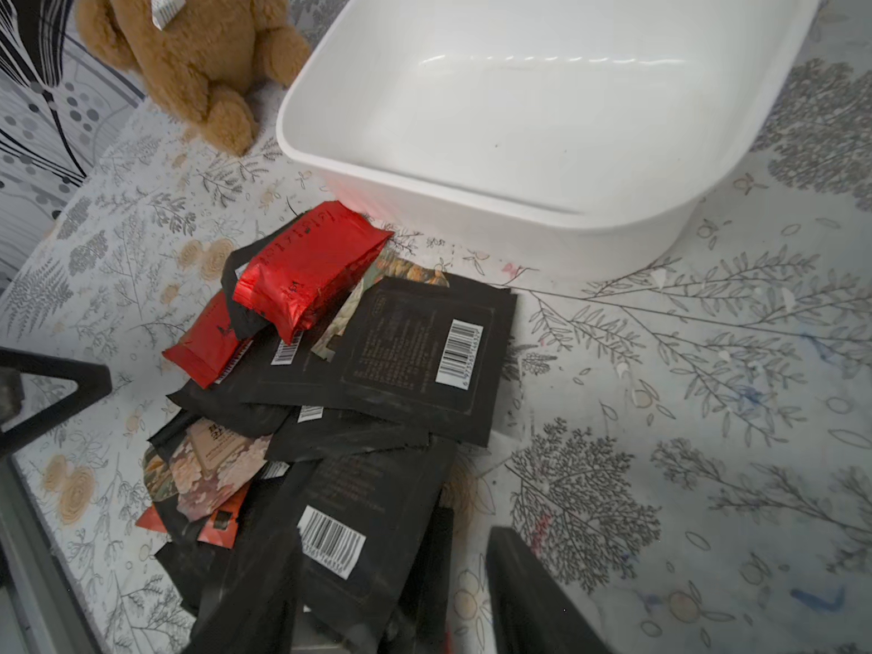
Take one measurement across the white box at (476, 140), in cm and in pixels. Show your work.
Actual span ≈ 22.5 cm
Opposite edges: (277, 140), (754, 140)
Span in the image = 754 − 277 = 477 px
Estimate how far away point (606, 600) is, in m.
0.146
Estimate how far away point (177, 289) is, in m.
0.335
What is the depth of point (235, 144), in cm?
35.5
